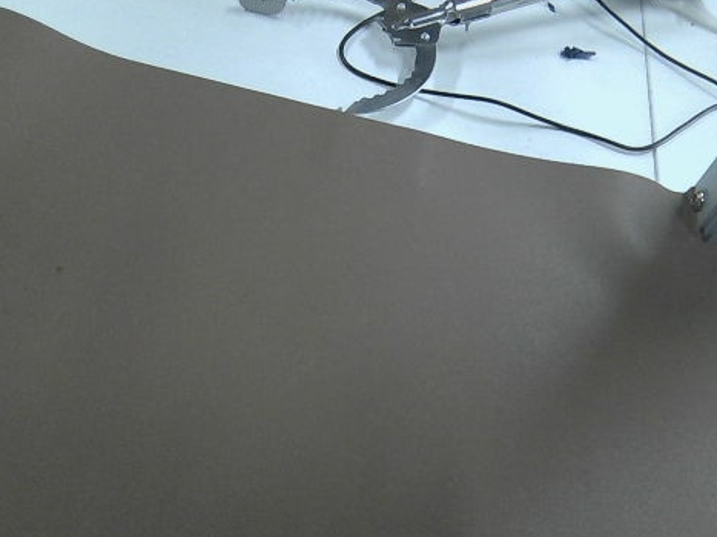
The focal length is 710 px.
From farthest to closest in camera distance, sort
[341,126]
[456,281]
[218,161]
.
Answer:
[341,126], [218,161], [456,281]

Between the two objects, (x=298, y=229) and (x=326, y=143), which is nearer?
(x=298, y=229)

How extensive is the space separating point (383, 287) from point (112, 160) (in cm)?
12.1

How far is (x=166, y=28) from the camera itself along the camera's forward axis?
20.03 inches

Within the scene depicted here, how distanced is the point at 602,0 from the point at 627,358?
1.468 ft

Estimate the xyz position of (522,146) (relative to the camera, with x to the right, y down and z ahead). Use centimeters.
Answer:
(11.3, -8.4, 49.0)

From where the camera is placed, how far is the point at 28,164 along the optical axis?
0.946 feet

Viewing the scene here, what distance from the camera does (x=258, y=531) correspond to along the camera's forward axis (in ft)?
0.707

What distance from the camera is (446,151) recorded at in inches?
12.81

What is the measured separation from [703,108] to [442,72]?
0.682ft

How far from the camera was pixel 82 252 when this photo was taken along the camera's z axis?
0.267m

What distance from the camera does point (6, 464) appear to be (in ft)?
0.718

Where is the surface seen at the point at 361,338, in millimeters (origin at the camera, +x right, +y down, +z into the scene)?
(1, 26, 261)

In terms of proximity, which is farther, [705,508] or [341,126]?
[341,126]

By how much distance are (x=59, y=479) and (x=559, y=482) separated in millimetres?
160

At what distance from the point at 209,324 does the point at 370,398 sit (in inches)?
2.48

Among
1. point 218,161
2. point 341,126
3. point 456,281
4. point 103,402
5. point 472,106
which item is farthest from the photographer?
point 472,106

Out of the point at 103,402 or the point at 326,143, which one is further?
the point at 326,143

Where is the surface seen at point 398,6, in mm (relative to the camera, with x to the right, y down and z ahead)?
(29, -189, 527)

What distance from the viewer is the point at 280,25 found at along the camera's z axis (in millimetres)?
528

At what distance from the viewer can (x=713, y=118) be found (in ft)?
1.769

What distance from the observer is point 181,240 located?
27.6cm

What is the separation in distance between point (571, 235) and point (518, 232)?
24 mm
